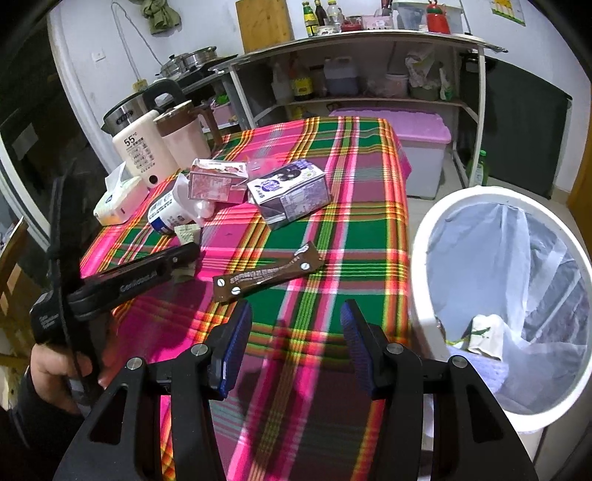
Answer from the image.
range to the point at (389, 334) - 0.132m
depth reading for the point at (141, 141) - 0.351m
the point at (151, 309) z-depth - 0.198m
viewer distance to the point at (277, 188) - 0.212m
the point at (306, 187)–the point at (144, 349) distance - 0.219m
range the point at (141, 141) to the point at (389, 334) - 0.515m
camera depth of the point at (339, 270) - 0.176m
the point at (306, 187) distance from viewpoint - 0.206m
